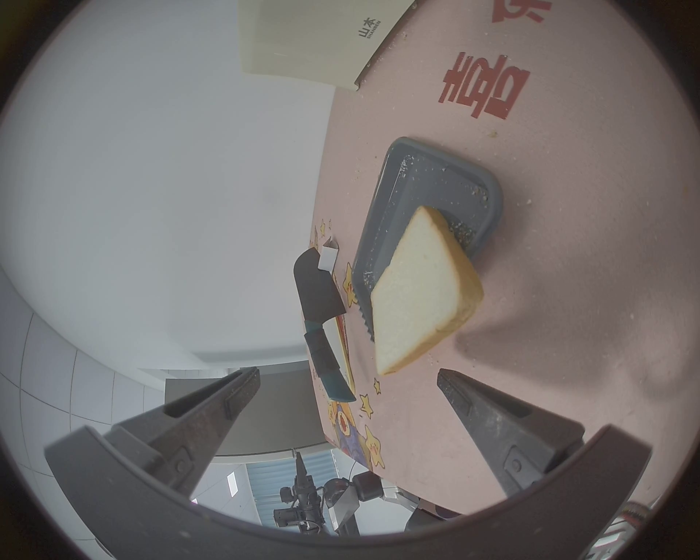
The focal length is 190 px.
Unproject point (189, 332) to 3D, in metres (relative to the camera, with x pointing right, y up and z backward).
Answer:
(-0.889, -0.295, -0.831)

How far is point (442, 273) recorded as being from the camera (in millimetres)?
75

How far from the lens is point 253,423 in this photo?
83.1 cm

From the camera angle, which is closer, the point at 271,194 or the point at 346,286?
the point at 346,286

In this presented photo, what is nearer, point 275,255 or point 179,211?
point 179,211

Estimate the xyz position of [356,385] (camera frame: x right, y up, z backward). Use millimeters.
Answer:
(10, -163, -267)

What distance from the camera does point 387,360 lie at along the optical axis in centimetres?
11.8

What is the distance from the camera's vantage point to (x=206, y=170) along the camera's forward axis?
0.339 metres

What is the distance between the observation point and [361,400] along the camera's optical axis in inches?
9.79

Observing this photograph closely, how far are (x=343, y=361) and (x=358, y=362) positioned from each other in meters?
0.069

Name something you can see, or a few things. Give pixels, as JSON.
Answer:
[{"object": "stand", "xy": [306, 495]}]

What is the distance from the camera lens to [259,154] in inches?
13.97

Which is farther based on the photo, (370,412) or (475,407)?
(370,412)

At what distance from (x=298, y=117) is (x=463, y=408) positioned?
0.496 metres

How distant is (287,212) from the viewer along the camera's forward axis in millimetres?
494

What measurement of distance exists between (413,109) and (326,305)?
0.864 feet

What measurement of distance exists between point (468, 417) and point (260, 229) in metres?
0.586

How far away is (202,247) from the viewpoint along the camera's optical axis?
0.492m
